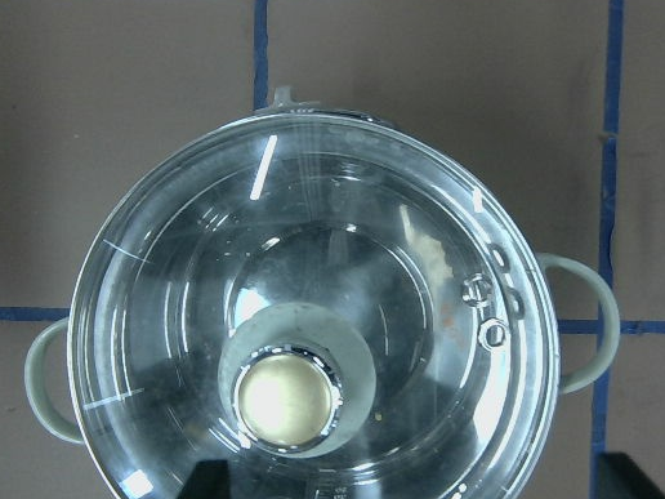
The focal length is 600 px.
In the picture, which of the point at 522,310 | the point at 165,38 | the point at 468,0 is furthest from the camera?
the point at 165,38

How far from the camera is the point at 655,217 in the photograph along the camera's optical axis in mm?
398

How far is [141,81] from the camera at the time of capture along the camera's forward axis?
1.418 feet

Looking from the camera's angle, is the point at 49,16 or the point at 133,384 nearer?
the point at 133,384

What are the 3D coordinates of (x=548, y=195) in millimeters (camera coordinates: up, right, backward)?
(37, 148, -405)

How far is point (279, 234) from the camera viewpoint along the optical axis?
0.37m

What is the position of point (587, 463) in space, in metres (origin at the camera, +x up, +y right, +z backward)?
(-0.152, 0.180, -0.415)

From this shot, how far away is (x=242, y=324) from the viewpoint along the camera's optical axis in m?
0.27

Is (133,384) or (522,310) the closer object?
(522,310)

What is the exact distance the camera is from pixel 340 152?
29.7cm

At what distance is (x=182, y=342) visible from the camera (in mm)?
354

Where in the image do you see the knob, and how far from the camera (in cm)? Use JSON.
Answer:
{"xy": [285, 396], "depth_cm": 23.6}

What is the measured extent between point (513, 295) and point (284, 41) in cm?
24.4

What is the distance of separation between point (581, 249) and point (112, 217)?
29.9cm

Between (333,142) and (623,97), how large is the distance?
226 mm

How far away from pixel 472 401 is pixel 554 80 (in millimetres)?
221

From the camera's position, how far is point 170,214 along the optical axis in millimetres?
312

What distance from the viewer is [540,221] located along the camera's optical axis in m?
0.41
